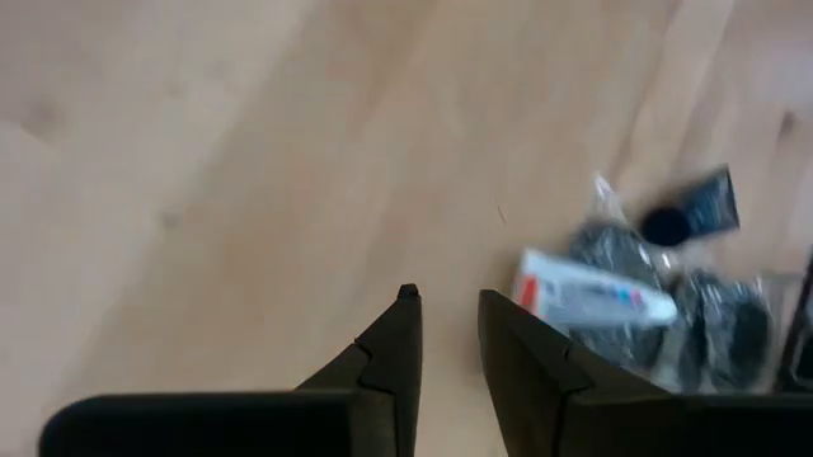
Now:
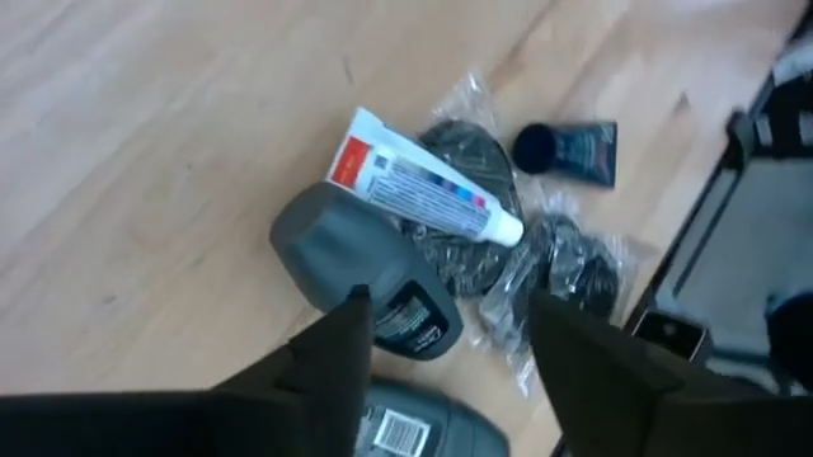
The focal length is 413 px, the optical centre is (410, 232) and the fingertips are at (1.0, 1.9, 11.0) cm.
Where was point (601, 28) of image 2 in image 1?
[693, 89]
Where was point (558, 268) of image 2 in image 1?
[710, 321]
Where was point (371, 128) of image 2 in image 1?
[538, 264]
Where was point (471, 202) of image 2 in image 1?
[630, 301]
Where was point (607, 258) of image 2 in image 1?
[753, 299]
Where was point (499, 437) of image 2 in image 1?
out of view
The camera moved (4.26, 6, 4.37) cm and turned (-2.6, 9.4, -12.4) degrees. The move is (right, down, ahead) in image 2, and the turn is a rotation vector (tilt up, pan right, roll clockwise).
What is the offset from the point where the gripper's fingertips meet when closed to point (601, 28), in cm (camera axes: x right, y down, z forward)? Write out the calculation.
Same point in image 1: (693, 89)
Lens distortion: small
With the camera's turn undone = (693, 89) rotated by (2.6, -9.4, 12.4) degrees = (629, 135)
Shift in y = 135 - 28 = 107 px
Pixels from centre = 135 - 232 = -97 px
Depth = (focal length * move down - pixels from centre * move ahead) / shift = (413 * 6 - (-97) * 4.37) / 107 = (2478 - (-423.89)) / 107 = 2901.89 / 107 = 27.1 cm
Right of the camera ≈ 12.7 cm
Down from the camera ≈ -13.6 cm
From the fingertips = (right, down, depth) - fingertips = (12.7, -13.6, 27.1) - (1.0, 1.9, 11.0) = (11.7, -15.5, 16.1) cm
Between the fingers? no
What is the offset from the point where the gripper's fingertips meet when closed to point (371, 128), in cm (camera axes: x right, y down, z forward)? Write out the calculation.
Same point in image 1: (538, 264)
Lens distortion: small
With the camera's turn undone = (538, 264) rotated by (2.6, -9.4, 12.4) degrees = (460, 263)
Shift in y = 263 - 128 = 135 px
Pixels from centre = 263 - 232 = 31 px
Depth = (focal length * move down - pixels from centre * move ahead) / shift = (413 * 6 - 31 * 4.37) / 135 = (2478 - 135.47) / 135 = 2342.53 / 135 = 17.4 cm
Right of the camera = (x - centre x) * depth / focal length = (371 - 410) * 17.4 / 413 = -1.6 cm
Down from the camera = (y - centre y) * depth / focal length = (128 - 232) * 17.4 / 413 = -4.4 cm
From the fingertips = (right, down, depth) - fingertips = (-1.6, -4.4, 17.4) - (1.0, 1.9, 11.0) = (-2.6, -6.3, 6.4) cm
Between the fingers? no
